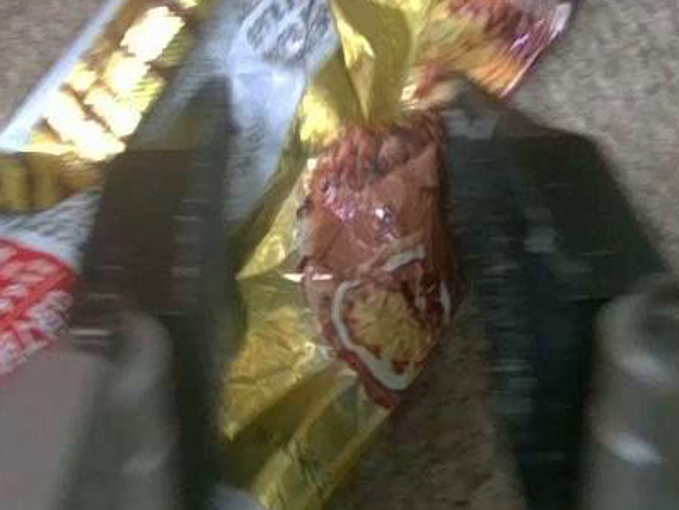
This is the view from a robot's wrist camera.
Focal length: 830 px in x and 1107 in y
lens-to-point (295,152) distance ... 5.3 in
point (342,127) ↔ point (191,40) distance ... 1.1 in
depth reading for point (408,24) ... 5.5 in
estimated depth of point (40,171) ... 4.9 in
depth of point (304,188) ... 5.2 in
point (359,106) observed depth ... 5.4 in
